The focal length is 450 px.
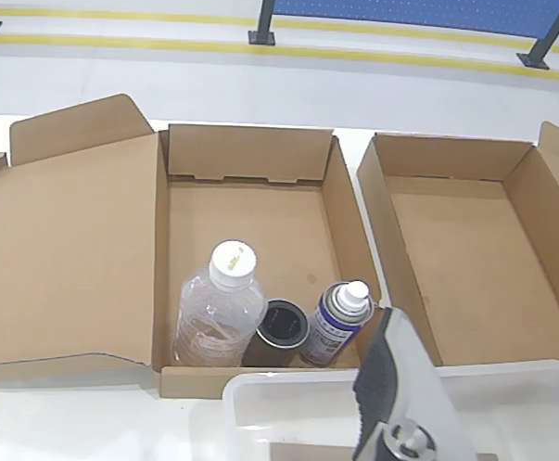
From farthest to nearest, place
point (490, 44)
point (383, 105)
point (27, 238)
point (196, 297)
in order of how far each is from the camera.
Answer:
point (490, 44), point (383, 105), point (27, 238), point (196, 297)

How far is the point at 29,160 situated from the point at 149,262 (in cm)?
26.2

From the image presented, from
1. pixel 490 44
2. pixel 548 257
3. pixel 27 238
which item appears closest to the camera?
pixel 27 238

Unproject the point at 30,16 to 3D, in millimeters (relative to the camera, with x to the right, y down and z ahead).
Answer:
(-1305, -1172, 2242)

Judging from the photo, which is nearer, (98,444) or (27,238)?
(98,444)

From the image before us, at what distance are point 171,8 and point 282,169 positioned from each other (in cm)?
213.0

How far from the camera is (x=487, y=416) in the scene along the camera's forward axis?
46.9 cm

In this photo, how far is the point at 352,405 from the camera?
0.42 meters

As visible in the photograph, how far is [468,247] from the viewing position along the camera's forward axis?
2.013 feet

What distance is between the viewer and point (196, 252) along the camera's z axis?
0.52 metres

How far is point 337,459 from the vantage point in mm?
406

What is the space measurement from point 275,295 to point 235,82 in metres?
1.90

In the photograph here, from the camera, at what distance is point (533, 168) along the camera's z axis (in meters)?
0.66

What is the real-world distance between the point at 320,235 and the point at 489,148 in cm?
25.3

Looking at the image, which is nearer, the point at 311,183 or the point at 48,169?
the point at 48,169

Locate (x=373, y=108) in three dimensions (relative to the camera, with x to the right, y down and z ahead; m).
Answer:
(0.405, -0.542, 2.252)

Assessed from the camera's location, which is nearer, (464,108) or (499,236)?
(499,236)

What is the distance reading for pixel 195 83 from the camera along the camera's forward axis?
2168 millimetres

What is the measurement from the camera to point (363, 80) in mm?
2406

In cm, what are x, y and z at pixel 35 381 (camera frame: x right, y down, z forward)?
(-23.2, 14.5, 37.8)

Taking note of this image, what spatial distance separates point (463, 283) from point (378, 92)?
192.4cm

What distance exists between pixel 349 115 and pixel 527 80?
1.06 meters

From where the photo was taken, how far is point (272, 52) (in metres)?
2.43
